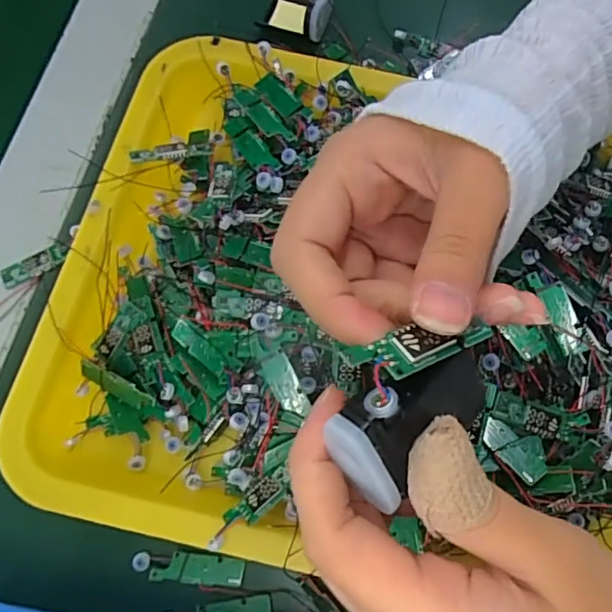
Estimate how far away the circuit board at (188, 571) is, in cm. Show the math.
Edges: (131, 562), (244, 573)
True size ≈ 5.5 cm
Size in pixels = sqrt((244 - 131)^2 + (573 - 562)^2) = 114 px
Focal length ≈ 530 px
Distance from the camera = focal length * true size / size in pixels = 530 * 5.5 / 114 = 25.6 cm
